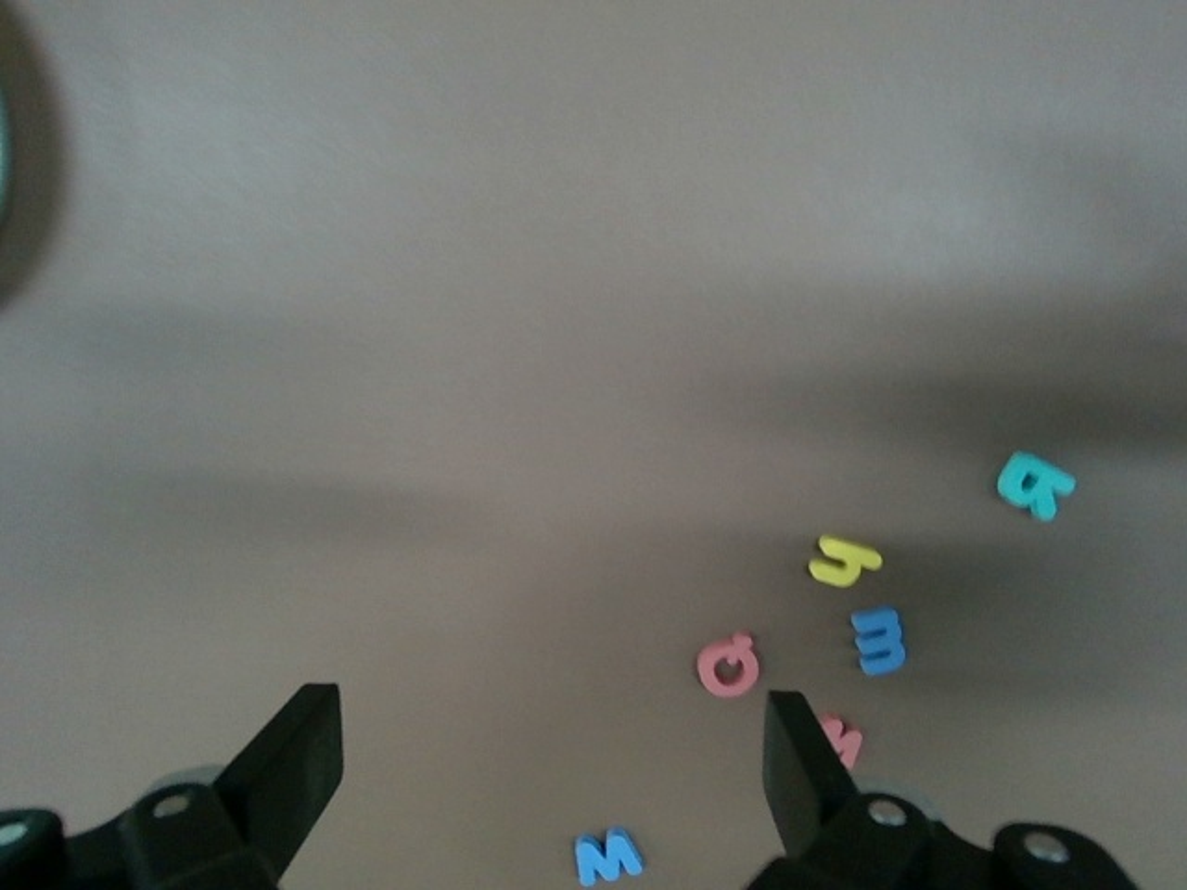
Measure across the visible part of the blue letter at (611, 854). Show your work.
Actual size ~ 3.7 cm
Edge pixels: (577, 863), (637, 849)
Apparent size = sqrt((637 - 577)**2 + (863 - 849)**2) = 62 px
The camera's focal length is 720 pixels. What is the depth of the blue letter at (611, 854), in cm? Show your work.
Distance = focal length * actual size / apparent size = 720 * 3.7 / 62 = 43.0 cm
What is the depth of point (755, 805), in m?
0.430
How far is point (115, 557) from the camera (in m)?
0.386
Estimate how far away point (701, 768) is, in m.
0.424
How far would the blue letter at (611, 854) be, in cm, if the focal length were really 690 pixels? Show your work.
Distance = focal length * actual size / apparent size = 690 * 3.7 / 62 = 41.2 cm
